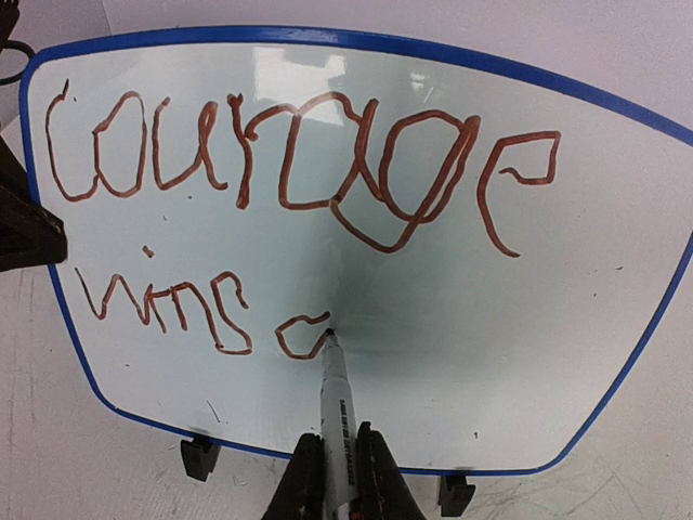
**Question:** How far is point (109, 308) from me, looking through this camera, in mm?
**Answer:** About 160 mm

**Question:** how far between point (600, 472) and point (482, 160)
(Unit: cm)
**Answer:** About 27.1 cm

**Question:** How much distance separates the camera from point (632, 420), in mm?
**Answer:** About 230 mm

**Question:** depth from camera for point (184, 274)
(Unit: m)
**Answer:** About 0.146 m

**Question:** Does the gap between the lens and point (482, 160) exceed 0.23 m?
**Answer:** No

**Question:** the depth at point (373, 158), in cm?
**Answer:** About 11.7 cm

